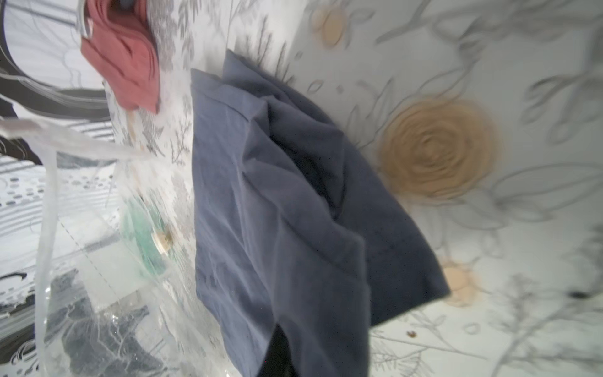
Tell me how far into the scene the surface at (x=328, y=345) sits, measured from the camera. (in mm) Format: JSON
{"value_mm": 61}
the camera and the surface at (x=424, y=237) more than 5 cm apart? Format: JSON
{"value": true}
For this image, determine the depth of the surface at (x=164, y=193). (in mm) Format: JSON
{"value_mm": 339}
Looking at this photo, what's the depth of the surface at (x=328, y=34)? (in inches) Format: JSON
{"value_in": 3.8}
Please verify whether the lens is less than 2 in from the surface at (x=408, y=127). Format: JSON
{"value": false}
